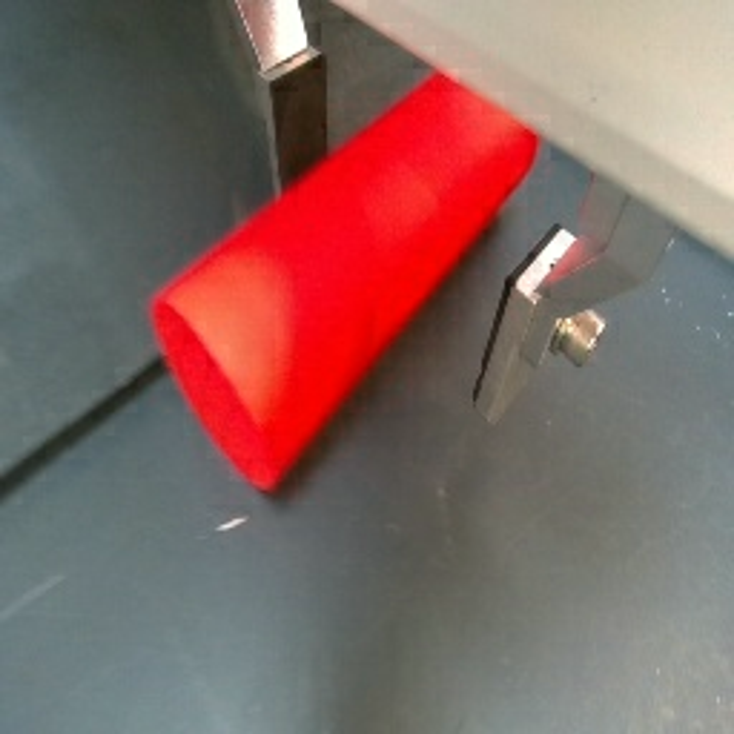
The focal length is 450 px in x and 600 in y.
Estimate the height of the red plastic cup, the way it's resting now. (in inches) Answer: ~2.0 inches.
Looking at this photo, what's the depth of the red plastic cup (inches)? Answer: ~4.4 inches.
